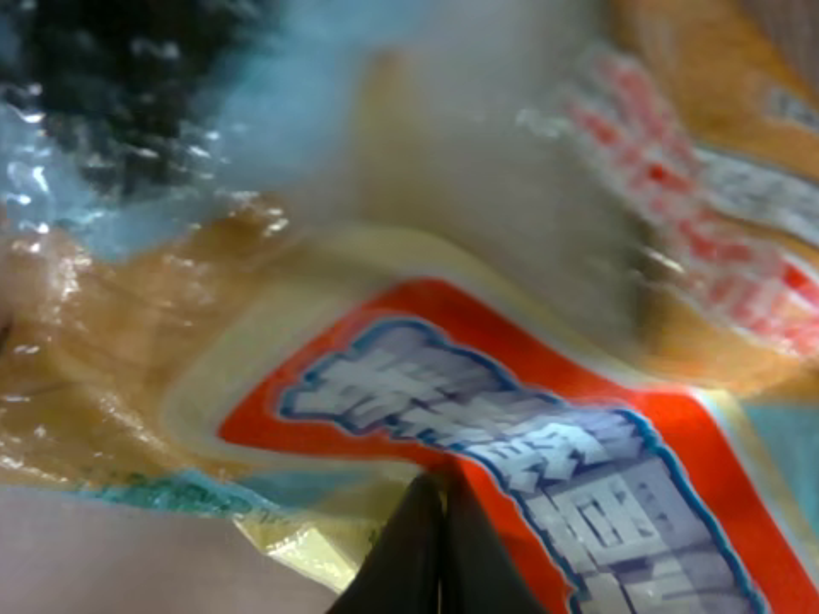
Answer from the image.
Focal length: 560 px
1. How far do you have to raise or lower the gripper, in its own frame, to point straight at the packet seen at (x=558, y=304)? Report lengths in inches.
1.3 in up
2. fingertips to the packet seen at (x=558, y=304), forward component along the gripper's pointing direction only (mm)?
about 11 mm
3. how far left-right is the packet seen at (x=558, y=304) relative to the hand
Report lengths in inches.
0.8 in to the right
